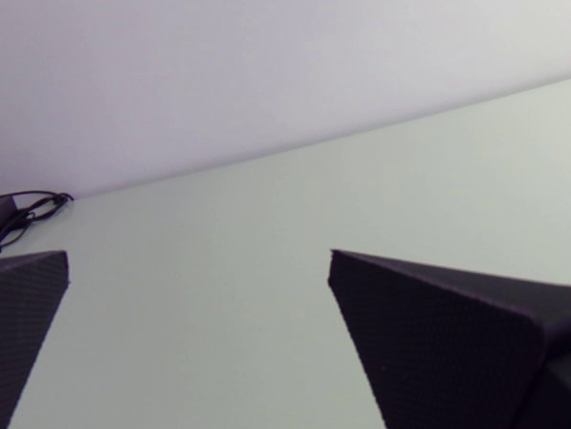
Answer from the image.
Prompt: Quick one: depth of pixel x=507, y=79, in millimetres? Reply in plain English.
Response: In camera coordinates, pixel x=507, y=79 has a depth of 788 millimetres.

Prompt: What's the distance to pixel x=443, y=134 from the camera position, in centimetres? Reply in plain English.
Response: Measured from the camera, pixel x=443, y=134 is 68.5 centimetres away.

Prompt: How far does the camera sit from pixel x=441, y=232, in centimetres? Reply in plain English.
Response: From where the picture was taken, pixel x=441, y=232 is about 44.3 centimetres away.

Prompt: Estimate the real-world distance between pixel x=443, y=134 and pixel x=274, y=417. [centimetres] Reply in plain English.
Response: In the real scene, pixel x=443, y=134 and pixel x=274, y=417 are separated by 55.1 centimetres, point to point.

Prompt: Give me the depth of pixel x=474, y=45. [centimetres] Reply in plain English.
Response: The estimated depth of pixel x=474, y=45 from the camera is 75.4 centimetres.

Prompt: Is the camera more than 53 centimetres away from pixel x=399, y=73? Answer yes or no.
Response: Yes.

